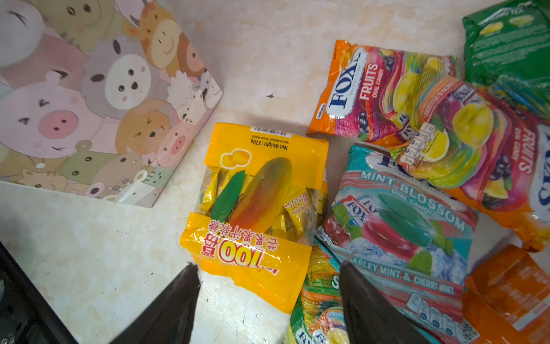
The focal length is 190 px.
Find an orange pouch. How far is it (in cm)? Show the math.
Position in the image: (377, 78)
Opposite edges: (374, 143), (391, 49)
Span in pixels = sqrt((391 - 374)^2 + (143 - 49)^2) = 96 px
True span ≈ 11.5 cm
Depth = focal length * true span / span in pixels = 190 * 11.5 / 96 = 22.8 cm
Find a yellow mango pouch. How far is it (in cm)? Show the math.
Position in the image: (245, 242)
Opposite edges: (235, 282), (281, 131)
Span in pixels = sqrt((281 - 235)^2 + (282 - 131)^2) = 158 px
True span ≈ 17.1 cm
Depth = focal length * true span / span in pixels = 190 * 17.1 / 158 = 20.6 cm
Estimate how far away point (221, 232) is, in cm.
19.4
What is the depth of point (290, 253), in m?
0.18
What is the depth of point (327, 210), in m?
0.23
